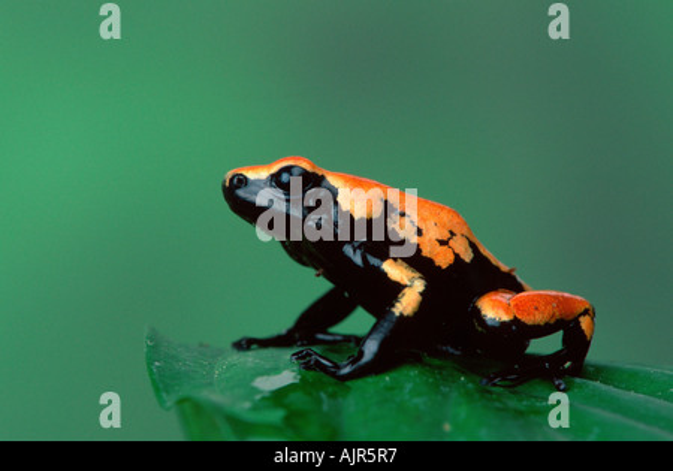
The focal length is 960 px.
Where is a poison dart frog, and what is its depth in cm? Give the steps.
Location: (406, 283)
Endpoints: (223, 190), (582, 364)
Span in pixels = sqrt((582 - 223)**2 + (364 - 190)**2) = 399 px
Actual span ~ 4.1 cm
Distance = focal length * actual span / span in pixels = 960 * 4.1 / 399 = 9.9 cm
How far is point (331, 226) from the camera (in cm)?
9.9
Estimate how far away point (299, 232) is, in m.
0.100
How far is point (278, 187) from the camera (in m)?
0.100
